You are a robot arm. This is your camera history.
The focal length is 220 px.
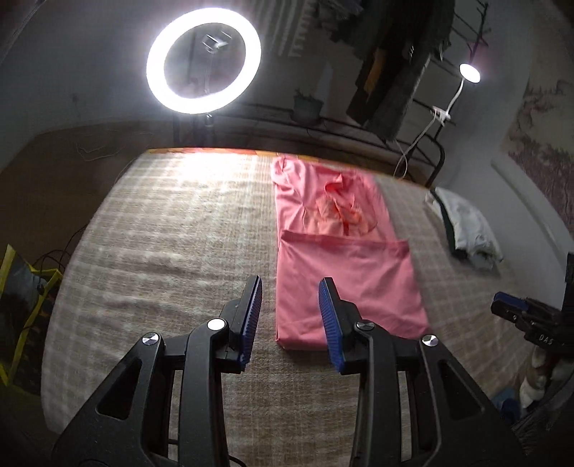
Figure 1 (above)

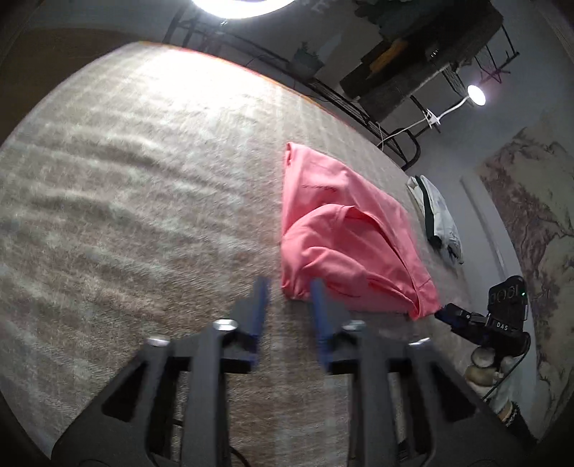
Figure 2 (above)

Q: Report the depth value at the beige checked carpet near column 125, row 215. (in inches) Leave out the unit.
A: 5.4
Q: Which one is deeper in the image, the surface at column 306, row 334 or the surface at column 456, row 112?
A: surface at column 456, row 112
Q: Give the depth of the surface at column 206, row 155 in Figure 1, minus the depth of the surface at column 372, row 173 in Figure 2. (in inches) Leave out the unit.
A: 2.6
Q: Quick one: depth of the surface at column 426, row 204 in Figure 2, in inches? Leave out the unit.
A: 19.4
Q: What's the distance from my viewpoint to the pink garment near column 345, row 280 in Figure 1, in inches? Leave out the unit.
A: 12.6
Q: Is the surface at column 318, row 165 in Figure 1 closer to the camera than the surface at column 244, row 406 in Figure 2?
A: No
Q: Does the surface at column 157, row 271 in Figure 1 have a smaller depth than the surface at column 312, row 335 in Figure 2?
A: No
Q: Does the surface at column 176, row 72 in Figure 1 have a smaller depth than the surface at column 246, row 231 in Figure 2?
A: No
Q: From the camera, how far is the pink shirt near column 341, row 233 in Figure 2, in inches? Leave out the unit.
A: 8.3
